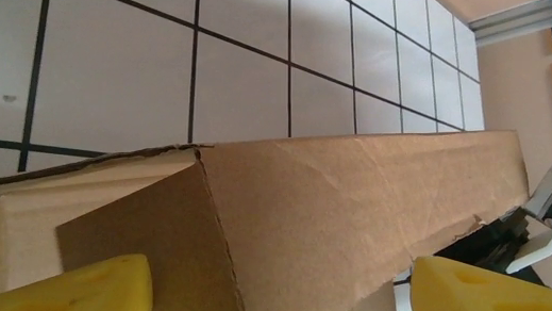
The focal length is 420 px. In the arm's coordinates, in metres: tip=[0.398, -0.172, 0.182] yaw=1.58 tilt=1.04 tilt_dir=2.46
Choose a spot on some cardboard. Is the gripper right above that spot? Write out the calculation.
Cardboard: pixel (270, 242)
Where the gripper would land: (280, 276)
Gap right in the picture ≈ -0.002 m
Gap up in the picture ≈ 0.007 m
Picture right, in the arm's axes = (cos(yaw), sin(yaw)) = (cos(1.58), sin(1.58)) = (-0.009, 1.000)
Picture up, in the arm's axes = (-sin(yaw), cos(yaw)) = (-1.000, -0.009)
Move = gap right * picture right + gap up * picture up = -0.002 * (-0.009, 1.000) + 0.007 * (-1.000, -0.009) = (-0.007, -0.002) m
Goal = tip + move = (0.398, -0.172) + (-0.007, -0.002) = (0.391, -0.174) m
Length of the move = sqrt((-0.007)^2 + (-0.002)^2) = 0.007 m
Lined up (within 0.02 m)? 0.007 < 0.02, so yes
